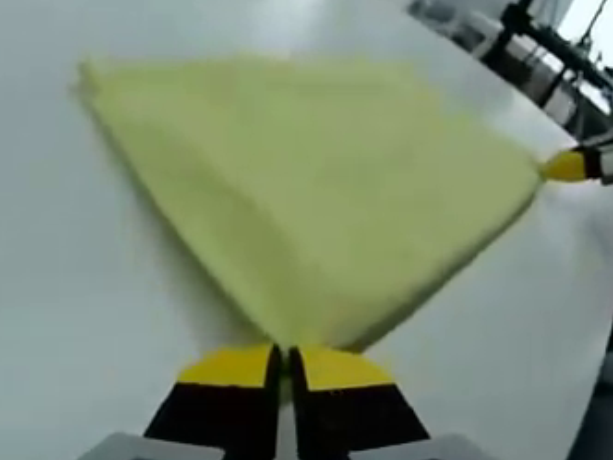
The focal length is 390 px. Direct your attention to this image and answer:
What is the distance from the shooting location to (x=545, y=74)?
5.613 feet

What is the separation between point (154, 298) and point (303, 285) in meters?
0.06

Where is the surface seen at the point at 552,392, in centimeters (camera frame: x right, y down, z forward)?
(14.0, 9.7, 17.7)

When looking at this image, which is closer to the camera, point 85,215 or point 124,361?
point 124,361

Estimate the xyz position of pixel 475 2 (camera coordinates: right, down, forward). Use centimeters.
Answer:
(208.3, -262.2, 379.5)

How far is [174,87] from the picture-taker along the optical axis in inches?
9.03

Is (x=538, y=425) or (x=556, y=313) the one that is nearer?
(x=538, y=425)

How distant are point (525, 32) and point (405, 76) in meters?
0.60

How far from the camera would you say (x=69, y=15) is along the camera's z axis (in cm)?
25.9

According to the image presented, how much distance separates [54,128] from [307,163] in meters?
0.14

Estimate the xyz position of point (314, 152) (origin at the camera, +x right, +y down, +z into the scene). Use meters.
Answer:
(0.005, -0.047, 0.236)

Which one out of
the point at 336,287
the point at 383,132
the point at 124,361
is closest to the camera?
the point at 124,361

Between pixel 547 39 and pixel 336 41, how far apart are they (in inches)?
23.92

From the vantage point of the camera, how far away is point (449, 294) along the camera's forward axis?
7.90 inches

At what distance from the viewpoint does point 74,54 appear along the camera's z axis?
0.22 meters

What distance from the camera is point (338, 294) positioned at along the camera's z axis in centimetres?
17.0

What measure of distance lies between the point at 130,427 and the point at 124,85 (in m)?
0.20

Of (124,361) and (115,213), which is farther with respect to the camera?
(115,213)

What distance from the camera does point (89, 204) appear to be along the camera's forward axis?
154mm

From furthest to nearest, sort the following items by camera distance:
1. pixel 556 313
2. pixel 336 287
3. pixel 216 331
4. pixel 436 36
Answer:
pixel 436 36
pixel 556 313
pixel 336 287
pixel 216 331

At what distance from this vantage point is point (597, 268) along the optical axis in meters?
0.29

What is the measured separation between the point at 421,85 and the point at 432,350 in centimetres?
32.2

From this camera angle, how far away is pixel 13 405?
0.09m
